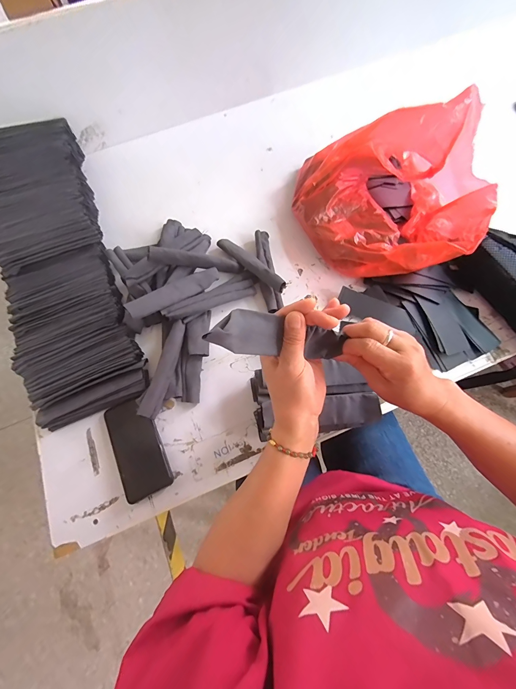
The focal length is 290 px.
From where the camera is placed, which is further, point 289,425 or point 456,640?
point 289,425

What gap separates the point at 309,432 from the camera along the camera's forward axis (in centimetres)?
32.1

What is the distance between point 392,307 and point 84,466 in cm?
63.5

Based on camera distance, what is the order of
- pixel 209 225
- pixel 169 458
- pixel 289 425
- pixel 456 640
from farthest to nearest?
pixel 209 225 > pixel 169 458 > pixel 289 425 > pixel 456 640

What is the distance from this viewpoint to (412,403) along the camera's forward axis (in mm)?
321

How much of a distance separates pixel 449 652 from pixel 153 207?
858mm

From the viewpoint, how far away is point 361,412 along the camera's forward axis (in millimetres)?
466

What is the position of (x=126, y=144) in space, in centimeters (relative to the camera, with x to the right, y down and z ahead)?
(-34.7, -52.7, 77.6)

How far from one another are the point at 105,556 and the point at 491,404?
5.620 feet

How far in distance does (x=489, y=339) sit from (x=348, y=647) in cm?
57.1

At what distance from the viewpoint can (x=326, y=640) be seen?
0.195 m

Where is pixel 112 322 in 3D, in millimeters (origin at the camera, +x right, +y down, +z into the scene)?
(-273, -41, 551)

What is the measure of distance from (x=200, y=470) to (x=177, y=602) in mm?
224

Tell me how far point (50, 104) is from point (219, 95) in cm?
40.2

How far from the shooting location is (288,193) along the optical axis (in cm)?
69.6

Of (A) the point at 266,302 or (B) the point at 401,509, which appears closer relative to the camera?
(B) the point at 401,509

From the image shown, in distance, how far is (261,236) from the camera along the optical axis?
2.078 feet

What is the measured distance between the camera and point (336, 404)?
46.7 centimetres

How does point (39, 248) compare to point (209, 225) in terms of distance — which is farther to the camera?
point (209, 225)

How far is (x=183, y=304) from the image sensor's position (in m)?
0.556

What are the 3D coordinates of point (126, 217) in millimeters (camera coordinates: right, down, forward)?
(-324, -312, 721)

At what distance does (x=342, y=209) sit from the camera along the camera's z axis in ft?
2.022

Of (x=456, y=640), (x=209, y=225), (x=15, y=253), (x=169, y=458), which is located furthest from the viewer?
(x=209, y=225)
